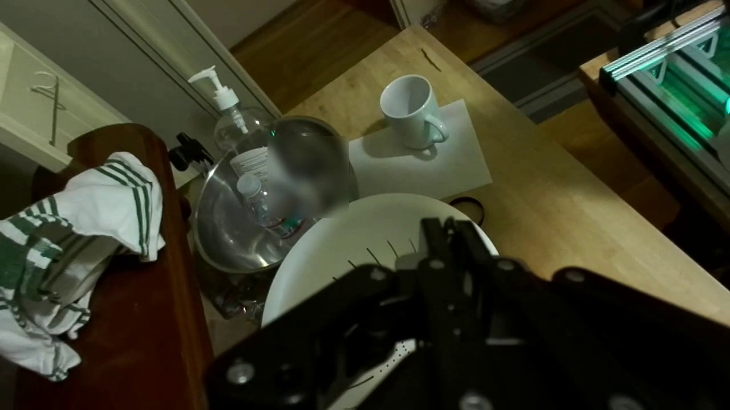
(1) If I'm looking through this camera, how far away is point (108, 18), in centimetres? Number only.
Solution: 166.6
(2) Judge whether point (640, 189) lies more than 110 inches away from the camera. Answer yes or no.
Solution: No.
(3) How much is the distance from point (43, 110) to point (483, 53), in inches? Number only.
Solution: 69.4
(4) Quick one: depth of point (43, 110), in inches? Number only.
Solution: 31.6
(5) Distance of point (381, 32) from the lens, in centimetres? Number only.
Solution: 231.7
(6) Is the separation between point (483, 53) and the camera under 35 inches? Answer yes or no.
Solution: No.
